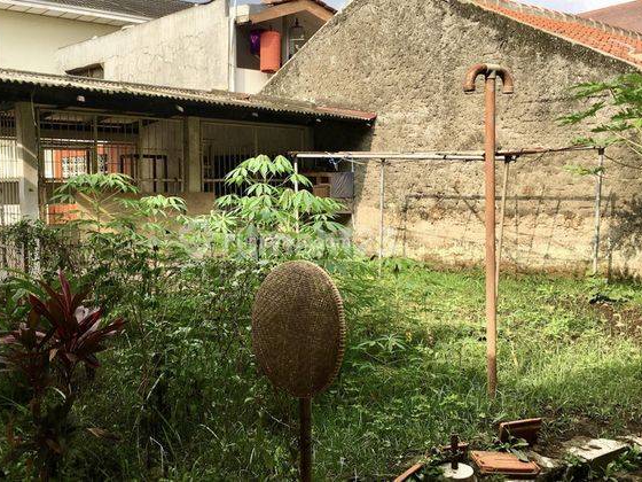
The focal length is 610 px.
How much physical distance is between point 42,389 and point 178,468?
87 centimetres

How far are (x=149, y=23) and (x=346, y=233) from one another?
13888mm

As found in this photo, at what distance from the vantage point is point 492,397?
4.22 metres

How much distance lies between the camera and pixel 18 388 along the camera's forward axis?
14.1 feet

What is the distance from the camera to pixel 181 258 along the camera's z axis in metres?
3.88

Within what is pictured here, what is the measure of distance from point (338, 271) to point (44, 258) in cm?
274

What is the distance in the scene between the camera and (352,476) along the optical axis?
3168 mm

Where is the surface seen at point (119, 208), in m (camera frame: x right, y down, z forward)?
(-3.06, -0.50, 9.12)

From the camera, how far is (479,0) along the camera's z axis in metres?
10.7

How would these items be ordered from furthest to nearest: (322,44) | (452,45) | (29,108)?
(322,44), (452,45), (29,108)

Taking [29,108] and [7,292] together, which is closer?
[7,292]

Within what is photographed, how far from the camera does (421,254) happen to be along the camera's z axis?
36.8 ft

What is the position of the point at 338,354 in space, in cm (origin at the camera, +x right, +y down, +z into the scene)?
(6, 42, 227)

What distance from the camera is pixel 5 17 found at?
17850mm

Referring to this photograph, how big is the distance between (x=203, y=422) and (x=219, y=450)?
0.33 metres

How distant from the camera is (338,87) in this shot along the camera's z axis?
12319mm

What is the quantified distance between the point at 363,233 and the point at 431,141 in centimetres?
227

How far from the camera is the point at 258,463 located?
10.5 ft

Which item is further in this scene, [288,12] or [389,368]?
[288,12]

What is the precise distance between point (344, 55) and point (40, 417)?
10541 millimetres

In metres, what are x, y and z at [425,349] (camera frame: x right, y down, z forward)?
(0.90, 0.93, 5.30)

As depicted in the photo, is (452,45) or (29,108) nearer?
(29,108)

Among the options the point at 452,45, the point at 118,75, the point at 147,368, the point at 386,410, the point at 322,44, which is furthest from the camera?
the point at 118,75
